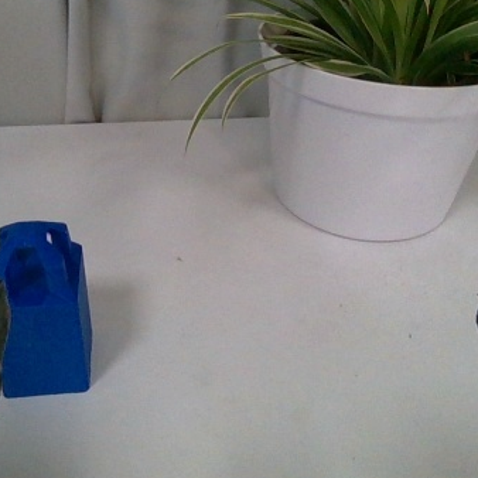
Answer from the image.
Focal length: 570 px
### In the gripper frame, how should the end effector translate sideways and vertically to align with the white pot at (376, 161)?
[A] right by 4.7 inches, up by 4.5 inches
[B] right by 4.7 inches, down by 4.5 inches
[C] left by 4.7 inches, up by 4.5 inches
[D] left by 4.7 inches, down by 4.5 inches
[B]

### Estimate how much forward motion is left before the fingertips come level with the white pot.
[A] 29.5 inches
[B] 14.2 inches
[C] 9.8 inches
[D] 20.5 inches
[C]

